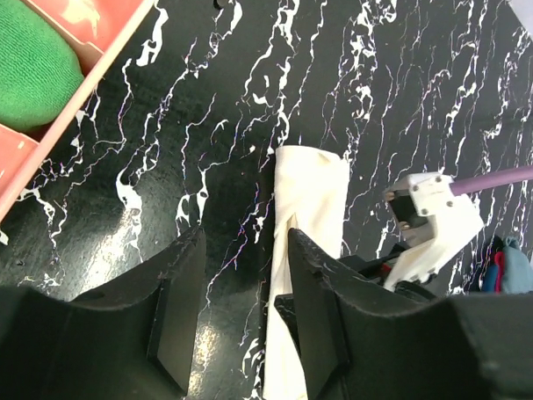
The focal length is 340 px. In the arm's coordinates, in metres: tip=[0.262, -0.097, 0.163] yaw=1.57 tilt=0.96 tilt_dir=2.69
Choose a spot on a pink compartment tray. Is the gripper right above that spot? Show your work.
Pink compartment tray: pixel (97, 12)
Where the gripper would land: (149, 209)
Error right in the picture ≈ -0.043 m
Error up in the picture ≈ 0.142 m
Picture right, in the arm's axes = (cos(yaw), sin(yaw)) = (cos(1.57), sin(1.57)) = (0.001, 1.000)
Picture up, in the arm's axes = (-sin(yaw), cos(yaw)) = (-1.000, 0.001)
Move = error right · picture right + error up · picture up = -0.043 · (0.001, 1.000) + 0.142 · (-1.000, 0.001) = (-0.142, -0.043) m
New position = tip + move = (0.262, -0.097) + (-0.142, -0.043) = (0.120, -0.140) m
Length of the move = √((-0.142)² + (-0.043)²) = 0.148 m
Lined up (within 0.02 m)? 0.148 ≥ 0.02, so no
